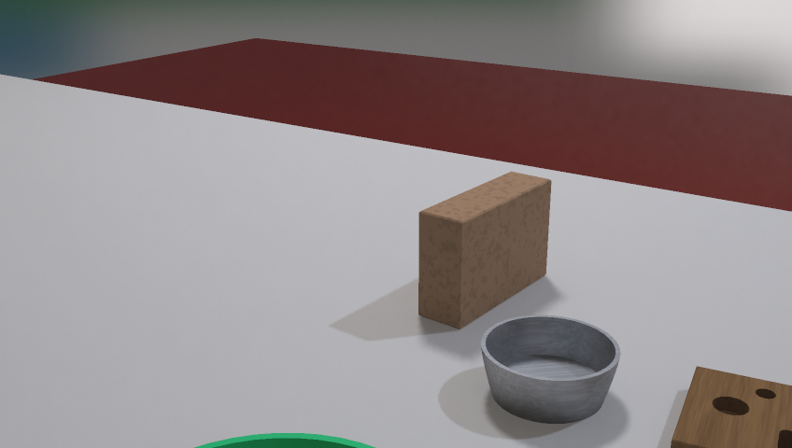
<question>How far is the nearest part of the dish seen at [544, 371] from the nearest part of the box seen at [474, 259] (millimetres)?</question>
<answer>38 mm</answer>
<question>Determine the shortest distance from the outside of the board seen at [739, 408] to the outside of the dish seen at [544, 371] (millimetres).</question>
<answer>28 mm</answer>
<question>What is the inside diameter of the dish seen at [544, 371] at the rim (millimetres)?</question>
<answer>53 mm</answer>
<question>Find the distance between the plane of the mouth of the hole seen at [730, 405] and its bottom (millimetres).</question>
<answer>7 mm</answer>
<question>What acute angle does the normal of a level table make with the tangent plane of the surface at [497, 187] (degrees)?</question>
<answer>90 deg</answer>
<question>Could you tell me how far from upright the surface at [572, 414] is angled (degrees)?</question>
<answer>15 deg</answer>
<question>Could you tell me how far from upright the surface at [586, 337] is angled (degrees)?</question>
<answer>11 deg</answer>
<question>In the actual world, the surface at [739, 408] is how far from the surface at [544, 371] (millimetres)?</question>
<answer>78 mm</answer>
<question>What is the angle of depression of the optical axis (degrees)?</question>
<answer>20 deg</answer>
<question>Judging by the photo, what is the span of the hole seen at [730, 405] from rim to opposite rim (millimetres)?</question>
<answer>14 mm</answer>
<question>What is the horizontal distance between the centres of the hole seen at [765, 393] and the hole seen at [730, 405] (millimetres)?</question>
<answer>19 mm</answer>
